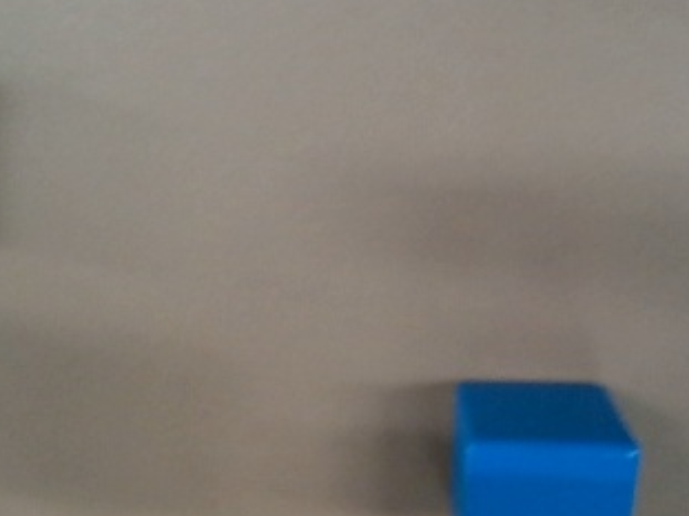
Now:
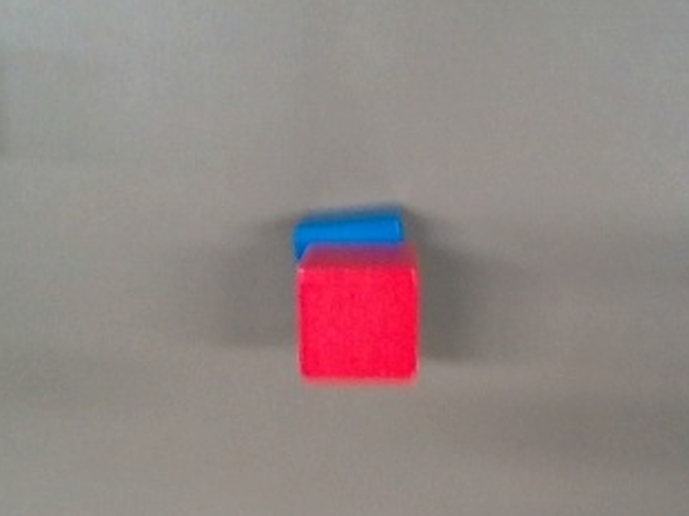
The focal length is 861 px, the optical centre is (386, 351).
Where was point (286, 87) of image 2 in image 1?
[464, 190]
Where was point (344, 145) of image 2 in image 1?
[538, 285]
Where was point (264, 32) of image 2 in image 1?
[443, 102]
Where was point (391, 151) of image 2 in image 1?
[606, 303]
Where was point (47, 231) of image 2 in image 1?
[61, 361]
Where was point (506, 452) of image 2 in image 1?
out of view
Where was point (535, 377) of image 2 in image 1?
out of view
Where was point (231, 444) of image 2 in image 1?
out of view
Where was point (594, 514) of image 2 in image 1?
out of view
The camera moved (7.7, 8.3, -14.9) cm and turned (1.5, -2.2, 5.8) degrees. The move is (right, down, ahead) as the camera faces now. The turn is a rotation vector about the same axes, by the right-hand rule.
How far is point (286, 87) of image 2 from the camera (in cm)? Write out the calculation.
Same point in image 1: (464, 190)
Lens distortion: small
Corrected for the turn = (464, 190) rotated by (-1.5, 2.2, -5.8) degrees = (481, 204)
Shift in x = 481 - 286 = 195 px
Pixels from centre = 481 - 386 = 95 px
Depth = (focal length * move right - pixels from centre * move ahead) / shift = (861 * 7.7 - 95 * (-14.9)) / 195 = (6629.7 - (-1415.5)) / 195 = 8045.2 / 195 = 41.3 cm
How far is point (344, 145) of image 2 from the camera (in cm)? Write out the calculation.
Same point in image 1: (538, 285)
Lens distortion: small
Corrected for the turn = (538, 285) rotated by (-1.5, 2.2, -5.8) degrees = (566, 290)
Shift in x = 566 - 344 = 222 px
Pixels from centre = 566 - 386 = 180 px
Depth = (focal length * move right - pixels from centre * move ahead) / shift = (861 * 7.7 - 180 * (-14.9)) / 222 = (6629.7 - (-2682)) / 222 = 9311.7 / 222 = 41.9 cm
